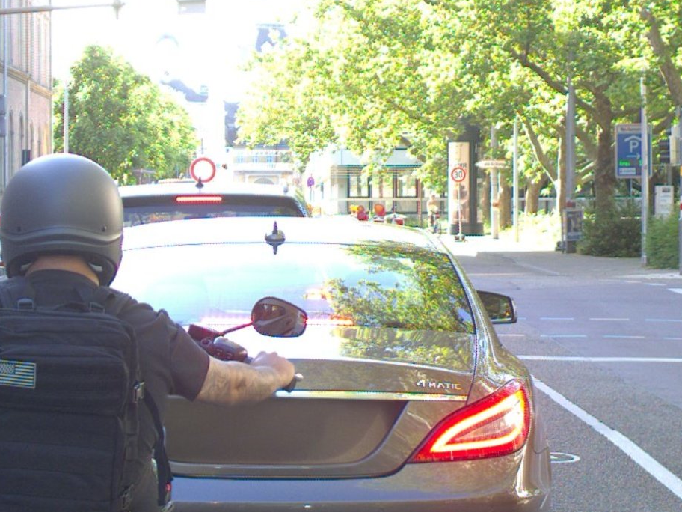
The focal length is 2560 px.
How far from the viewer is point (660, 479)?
14.1 m

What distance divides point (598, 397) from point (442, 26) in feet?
185

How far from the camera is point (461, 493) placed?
26.0 feet

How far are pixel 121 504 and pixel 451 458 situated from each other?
3.18m

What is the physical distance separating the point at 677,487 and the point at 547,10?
186 feet

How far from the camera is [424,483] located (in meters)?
7.96

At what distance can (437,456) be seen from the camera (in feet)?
25.1

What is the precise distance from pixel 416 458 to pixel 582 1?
171ft

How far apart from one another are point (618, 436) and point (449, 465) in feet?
28.4

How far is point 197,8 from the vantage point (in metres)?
51.8

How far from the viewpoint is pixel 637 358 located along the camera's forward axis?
81.7 feet

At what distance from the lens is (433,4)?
3030 inches

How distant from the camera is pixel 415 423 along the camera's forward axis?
7.98 m

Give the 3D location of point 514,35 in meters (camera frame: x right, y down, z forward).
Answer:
(4.97, -6.26, 73.38)

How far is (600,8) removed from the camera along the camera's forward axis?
57367 millimetres

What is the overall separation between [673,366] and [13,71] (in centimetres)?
5734

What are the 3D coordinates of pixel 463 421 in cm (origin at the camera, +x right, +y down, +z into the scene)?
(38, 51, 803)

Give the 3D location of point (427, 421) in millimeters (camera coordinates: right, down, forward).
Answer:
(269, 512, 8012)
